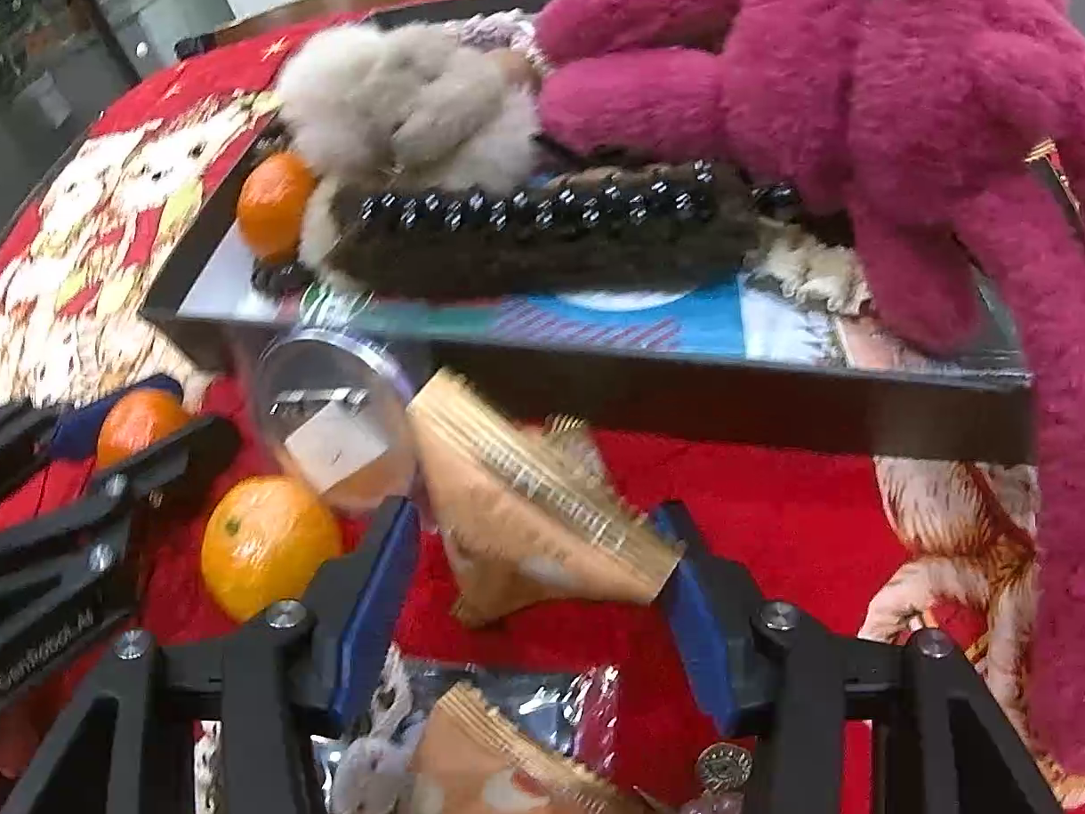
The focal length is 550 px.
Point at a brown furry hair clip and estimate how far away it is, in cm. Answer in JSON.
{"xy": [657, 228], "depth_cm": 13.3}
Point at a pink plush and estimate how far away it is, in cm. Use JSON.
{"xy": [904, 103], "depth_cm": 8.4}
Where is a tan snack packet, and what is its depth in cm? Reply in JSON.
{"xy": [529, 525], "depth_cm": 9.2}
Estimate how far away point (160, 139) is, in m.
0.32
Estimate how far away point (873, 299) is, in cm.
12.7
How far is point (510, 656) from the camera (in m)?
0.11
